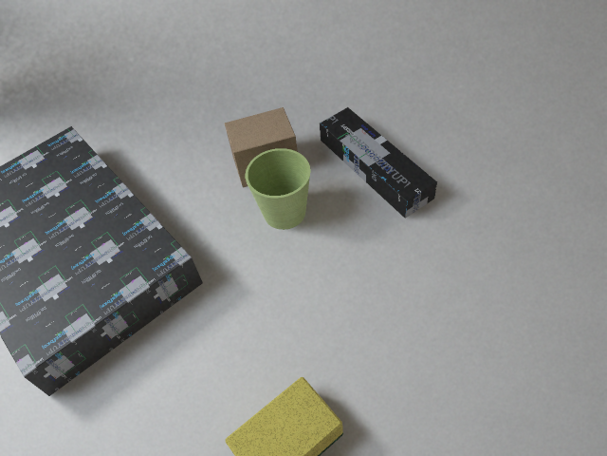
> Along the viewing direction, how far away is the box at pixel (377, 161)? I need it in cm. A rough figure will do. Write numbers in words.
Sixty-nine centimetres
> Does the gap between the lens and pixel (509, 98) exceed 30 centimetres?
Yep
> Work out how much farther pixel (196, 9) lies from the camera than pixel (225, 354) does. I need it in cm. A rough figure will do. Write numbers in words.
Thirty-nine centimetres
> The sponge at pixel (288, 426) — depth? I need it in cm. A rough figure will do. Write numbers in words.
Fifty-one centimetres
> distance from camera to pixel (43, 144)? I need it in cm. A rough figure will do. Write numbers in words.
Seventy-two centimetres
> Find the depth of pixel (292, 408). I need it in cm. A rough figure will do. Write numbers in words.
Fifty-two centimetres
